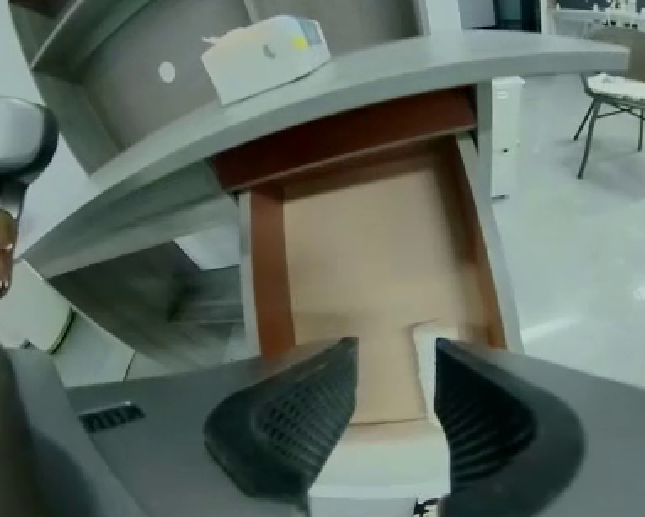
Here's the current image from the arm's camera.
the spot at (524, 170) depth (millimetres): 923
the spot at (453, 117) to the wooden desk drawer at (367, 239) straight line (millimetres): 128
the spot at (196, 288) or the spot at (322, 64) farther away: spot at (196, 288)
camera depth of the spot at (453, 117) (millimetres): 131
the wooden desk drawer at (367, 239) depth (from camera) (millimetres): 226
farther object (the spot at (544, 105) | the spot at (423, 219)): spot at (544, 105)
camera depth of the spot at (401, 218) (millimetres): 215
direct distance the spot at (524, 170)–the spot at (322, 64) (millimetres): 1225
